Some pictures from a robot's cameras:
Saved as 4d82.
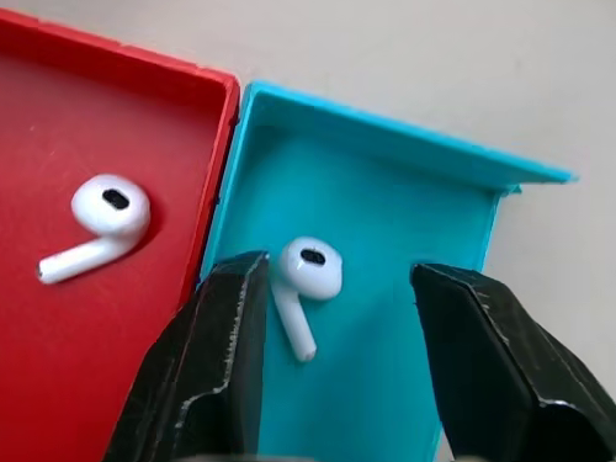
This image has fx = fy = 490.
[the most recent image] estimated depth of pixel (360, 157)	120 mm.
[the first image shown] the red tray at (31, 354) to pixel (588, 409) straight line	116 mm.
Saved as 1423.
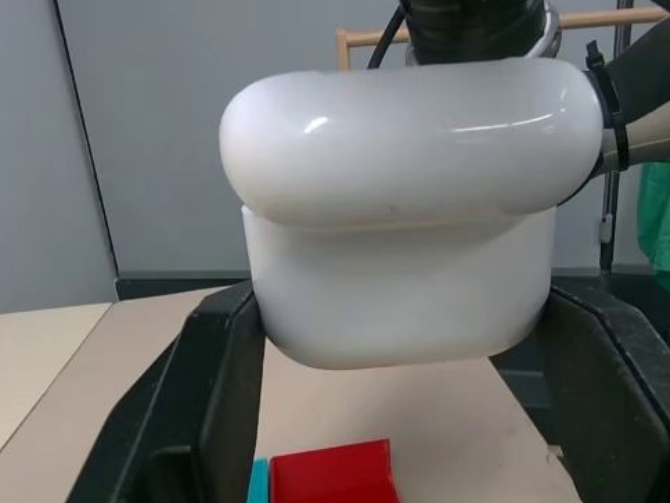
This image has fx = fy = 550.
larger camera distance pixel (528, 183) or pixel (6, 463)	Pixel (6, 463).
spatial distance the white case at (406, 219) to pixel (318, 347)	27 mm.
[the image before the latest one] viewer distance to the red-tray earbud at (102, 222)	106 mm.
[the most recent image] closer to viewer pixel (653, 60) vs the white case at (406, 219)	The white case at (406, 219).
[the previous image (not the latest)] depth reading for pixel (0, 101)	113 mm.
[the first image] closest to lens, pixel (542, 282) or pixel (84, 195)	Pixel (84, 195).
